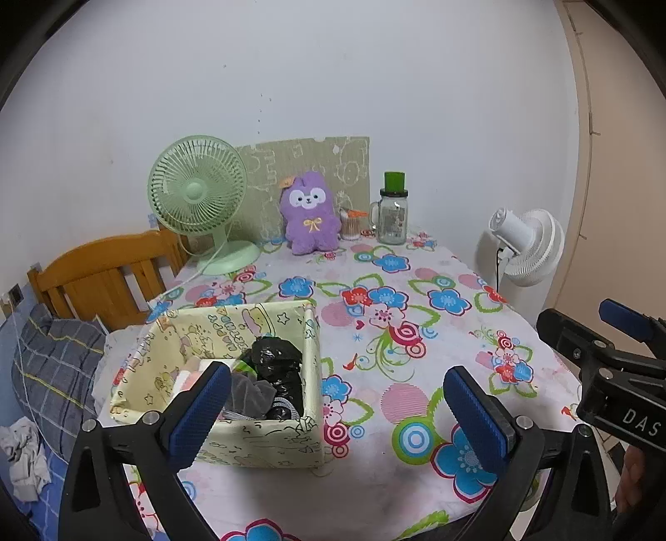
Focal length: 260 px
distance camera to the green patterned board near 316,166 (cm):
64.8
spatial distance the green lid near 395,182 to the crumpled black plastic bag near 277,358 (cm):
51.1
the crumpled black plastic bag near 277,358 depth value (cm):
23.6
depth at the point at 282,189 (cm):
64.2
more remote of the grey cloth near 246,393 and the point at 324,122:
point at 324,122
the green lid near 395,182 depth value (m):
0.573
